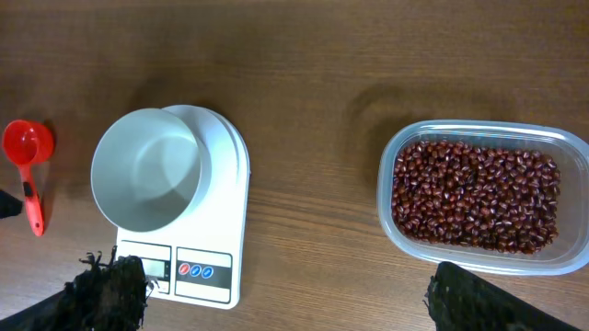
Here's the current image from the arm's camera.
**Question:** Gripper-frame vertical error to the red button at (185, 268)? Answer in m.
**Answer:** It's 0.172 m down.

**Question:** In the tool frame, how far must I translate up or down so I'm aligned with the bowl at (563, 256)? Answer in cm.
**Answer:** It's 8.7 cm down.

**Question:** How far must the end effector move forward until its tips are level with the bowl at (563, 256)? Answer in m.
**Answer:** About 0.107 m.

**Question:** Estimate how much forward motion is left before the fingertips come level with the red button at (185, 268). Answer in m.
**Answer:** About 0.182 m, forward only.

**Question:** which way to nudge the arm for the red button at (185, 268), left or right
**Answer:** Pretty sure it's left.

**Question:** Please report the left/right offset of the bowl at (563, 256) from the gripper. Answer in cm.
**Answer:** Roughly 20.7 cm right.

